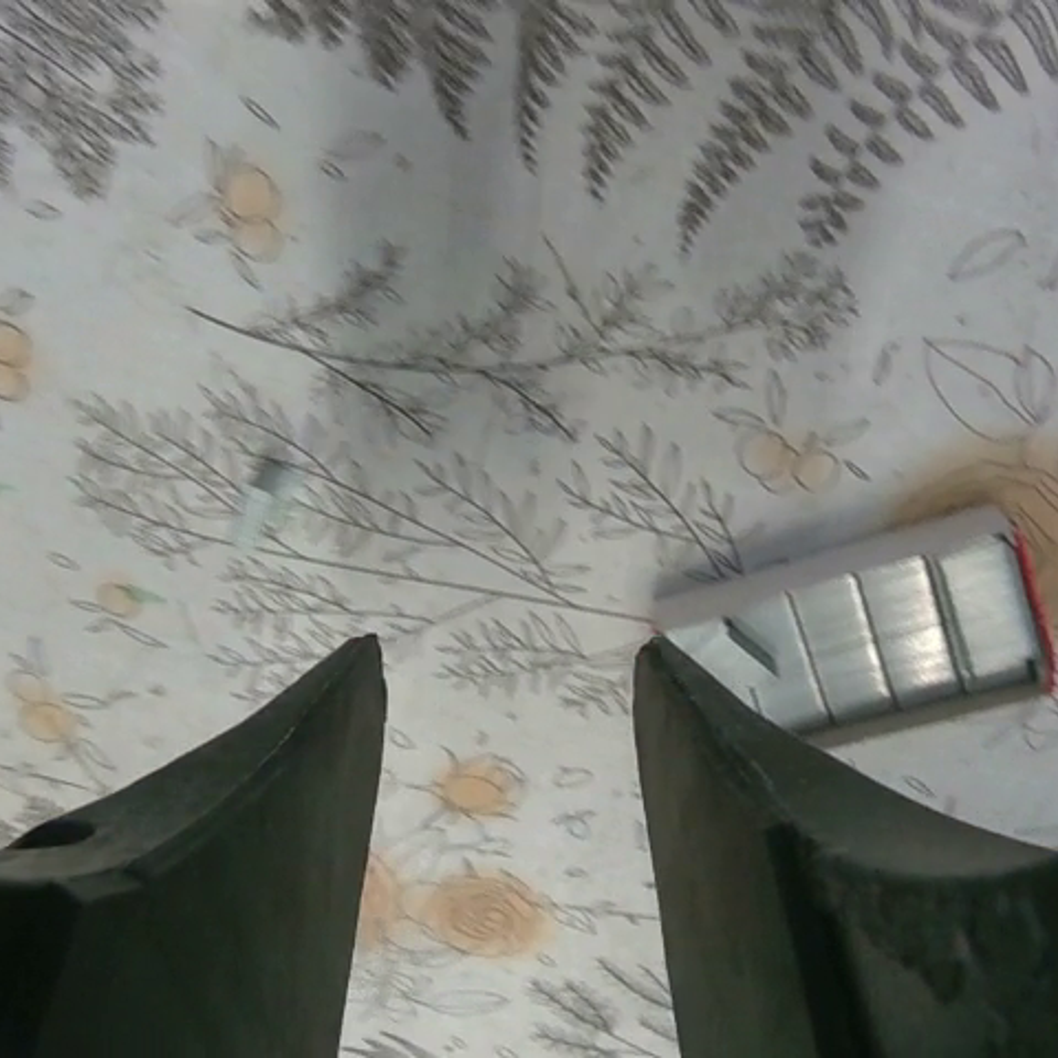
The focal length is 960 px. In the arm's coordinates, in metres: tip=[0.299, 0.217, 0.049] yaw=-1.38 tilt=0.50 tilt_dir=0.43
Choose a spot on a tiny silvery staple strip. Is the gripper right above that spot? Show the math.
Tiny silvery staple strip: at (882, 638)
Spot straight below the gripper: (539, 542)
Gap right in the picture ≈ 0.068 m
Gap up in the picture ≈ -0.014 m
Picture right, in the arm's axes = (cos(yaw), sin(yaw)) = (cos(-1.38), sin(-1.38)) = (0.190, -0.982)
Picture up, in the arm's axes = (-sin(yaw), cos(yaw)) = (0.982, 0.190)
Move = gap right × picture right + gap up × picture up = 0.068 × (0.190, -0.982) + (-0.014) × (0.982, 0.190) = (-0.001, -0.069) m
Target = tip + move = (0.299, 0.217) + (-0.001, -0.069) = (0.298, 0.148) m
Distance to move = √((-0.001)² + (-0.069)²) = 0.069 m
Lined up (within 0.02 m)? 0.069 ≥ 0.02, so no
